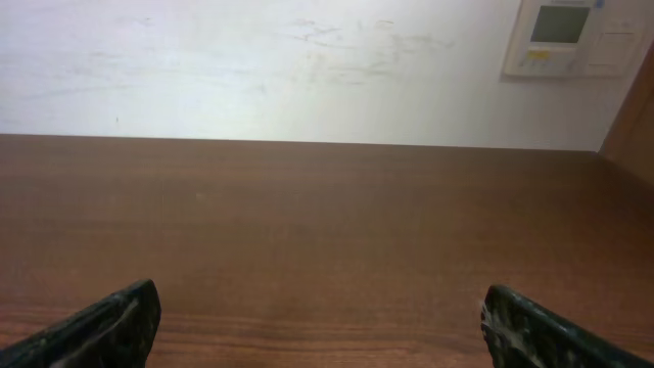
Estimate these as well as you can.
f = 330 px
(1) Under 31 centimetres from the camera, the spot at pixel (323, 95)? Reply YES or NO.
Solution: NO
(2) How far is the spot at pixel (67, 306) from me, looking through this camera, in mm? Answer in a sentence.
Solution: The spot at pixel (67, 306) appears at a camera distance of 289 millimetres.
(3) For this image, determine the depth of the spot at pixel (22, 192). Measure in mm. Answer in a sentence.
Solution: From the viewpoint of this photo, the spot at pixel (22, 192) is 442 millimetres away.
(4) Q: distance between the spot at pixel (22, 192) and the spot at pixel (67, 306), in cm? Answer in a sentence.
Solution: Between the spot at pixel (22, 192) and the spot at pixel (67, 306), the distance is 25.4 centimetres.
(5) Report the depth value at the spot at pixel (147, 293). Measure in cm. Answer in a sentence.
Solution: The z-distance from the camera to the spot at pixel (147, 293) is 8.8 centimetres.
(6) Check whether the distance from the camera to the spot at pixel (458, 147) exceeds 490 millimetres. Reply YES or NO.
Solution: YES
